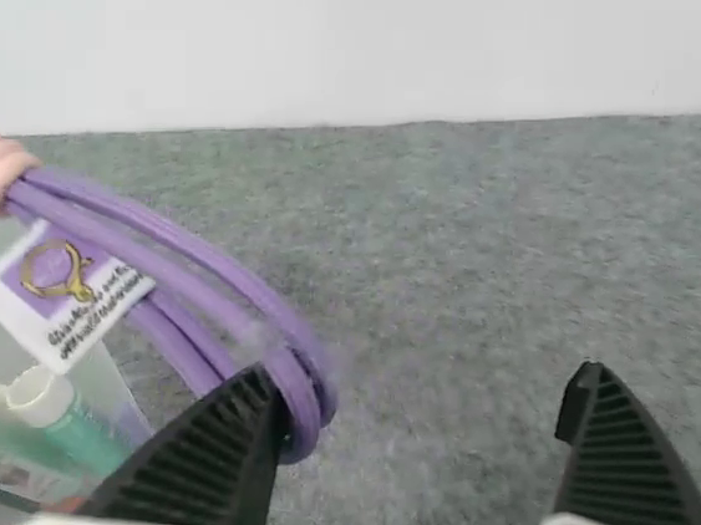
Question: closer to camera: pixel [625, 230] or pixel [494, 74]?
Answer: Going with pixel [625, 230].

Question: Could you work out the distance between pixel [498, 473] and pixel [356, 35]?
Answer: I get 35.3cm.

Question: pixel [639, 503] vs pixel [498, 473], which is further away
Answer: pixel [498, 473]

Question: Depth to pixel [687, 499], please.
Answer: About 7.8cm.

